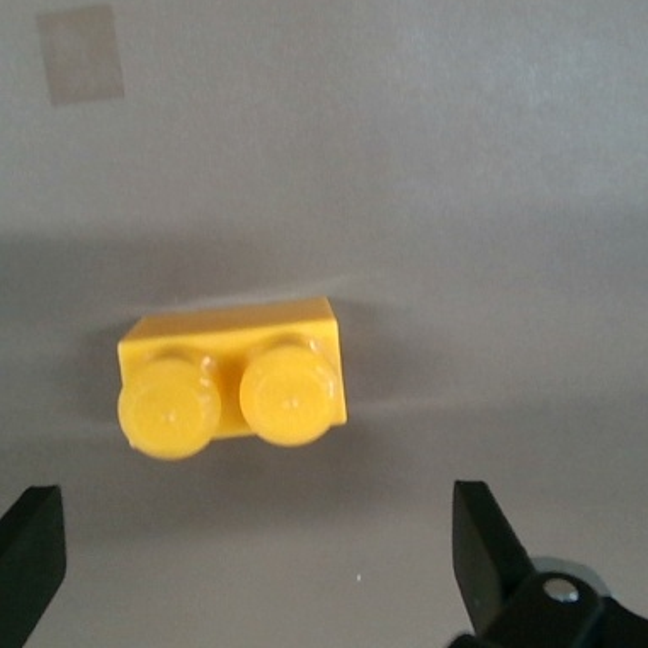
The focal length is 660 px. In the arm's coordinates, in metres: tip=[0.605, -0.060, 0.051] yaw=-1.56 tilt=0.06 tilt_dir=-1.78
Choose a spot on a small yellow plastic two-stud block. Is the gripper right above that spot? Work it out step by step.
Small yellow plastic two-stud block: at (257, 368)
Going straight down, the gripper lands at: (261, 411)
Gap right in the image ≈ -0.001 m
Gap up in the image ≈ 0.028 m
Image right, in the arm's axes = (cos(yaw), sin(yaw)) = (cos(-1.56), sin(-1.56)) = (0.011, -1.000)
Image up, in the arm's axes = (-sin(yaw), cos(yaw)) = (1.000, 0.011)
Move = gap right × image right + gap up × image up = -0.001 × (0.011, -1.000) + 0.028 × (1.000, 0.011) = (0.028, 0.001) m
Target = tip + move = (0.605, -0.060) + (0.028, 0.001) = (0.633, -0.059) m
Distance to move = √(0.028² + 0.001²) = 0.028 m
Lined up (within 0.02 m)? 0.028 ≥ 0.02, so no
